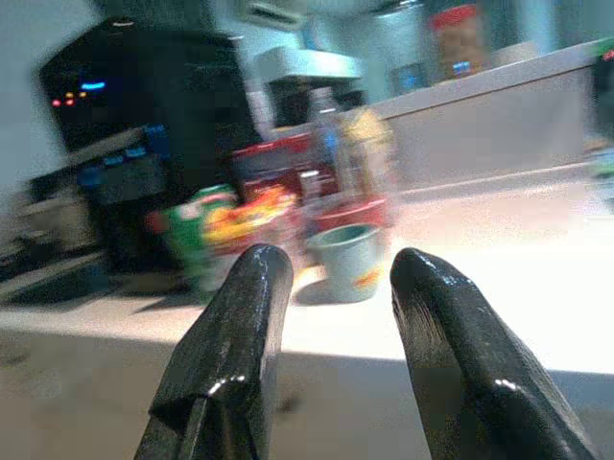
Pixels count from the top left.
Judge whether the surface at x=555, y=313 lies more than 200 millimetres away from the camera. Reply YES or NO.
YES
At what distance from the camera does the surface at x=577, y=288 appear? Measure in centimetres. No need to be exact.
38 centimetres
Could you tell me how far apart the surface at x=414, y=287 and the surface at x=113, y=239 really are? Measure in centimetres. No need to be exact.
80 centimetres
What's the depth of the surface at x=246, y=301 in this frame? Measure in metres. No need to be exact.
0.07 metres
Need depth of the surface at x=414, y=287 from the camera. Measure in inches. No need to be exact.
3 inches
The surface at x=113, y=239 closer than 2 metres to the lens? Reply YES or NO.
YES
